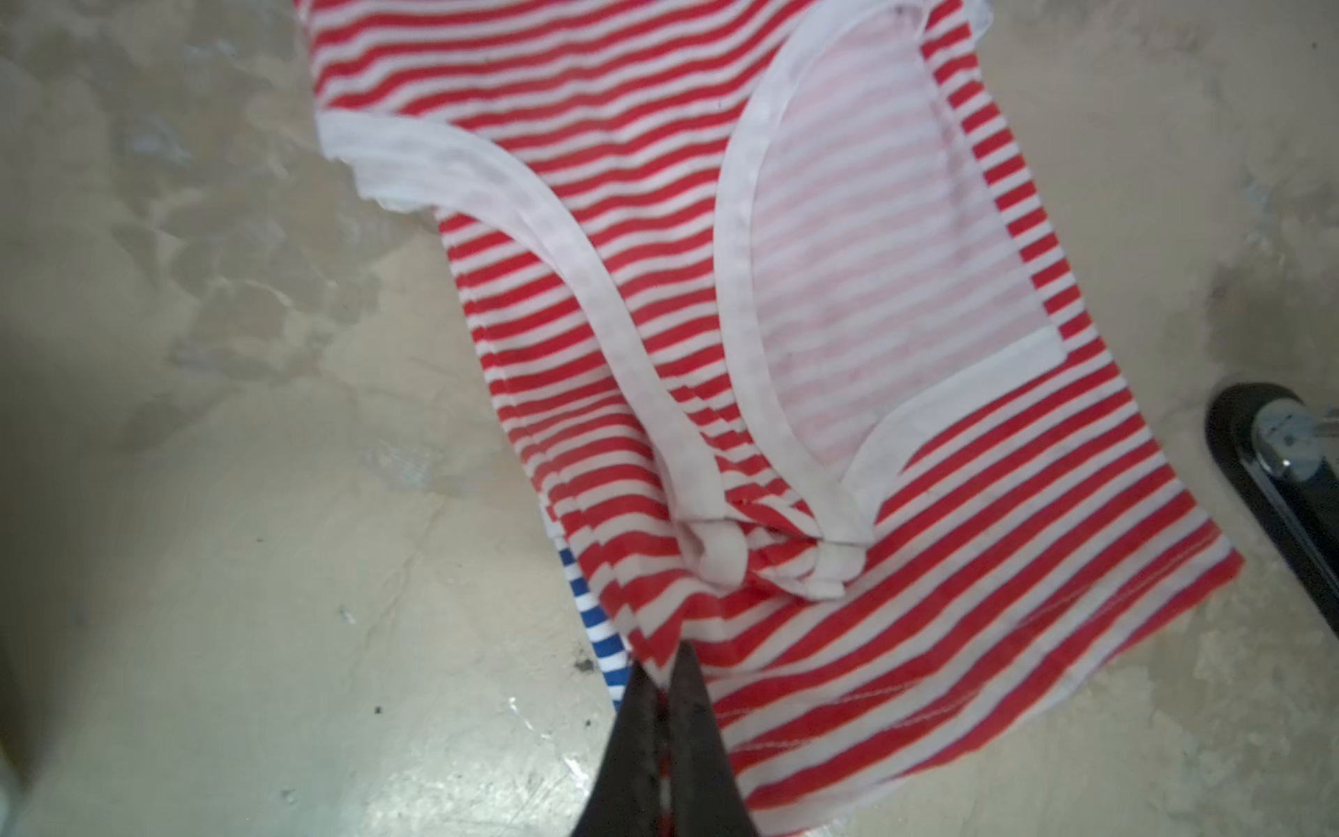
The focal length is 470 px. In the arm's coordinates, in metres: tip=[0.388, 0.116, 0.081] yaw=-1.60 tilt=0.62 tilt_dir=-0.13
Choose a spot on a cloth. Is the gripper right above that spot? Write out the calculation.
Cloth: at (904, 515)
Going straight down, the gripper lands at: (650, 605)
Error right in the image ≈ 0.080 m
Error up in the image ≈ 0.029 m
Image right, in the arm's axes = (cos(yaw), sin(yaw)) = (cos(-1.60), sin(-1.60)) = (-0.029, -1.000)
Image up, in the arm's axes = (-sin(yaw), cos(yaw)) = (1.000, -0.029)
Move = error right × image right + error up × image up = 0.080 × (-0.029, -1.000) + 0.029 × (1.000, -0.029) = (0.027, -0.081) m
New position = tip + move = (0.388, 0.116) + (0.027, -0.081) = (0.415, 0.035) m
Distance to move = √(0.027² + (-0.081)²) = 0.085 m
Lined up (within 0.02 m)? 0.085 ≥ 0.02, so no
